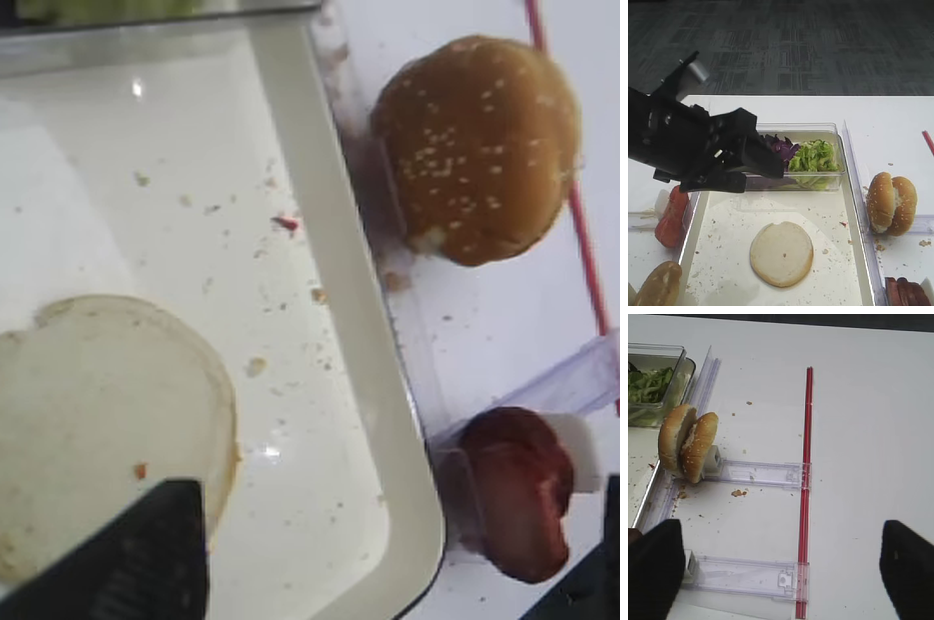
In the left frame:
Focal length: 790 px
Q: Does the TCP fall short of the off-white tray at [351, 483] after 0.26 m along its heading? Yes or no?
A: No.
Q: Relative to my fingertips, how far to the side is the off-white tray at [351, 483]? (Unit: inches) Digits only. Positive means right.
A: -0.8
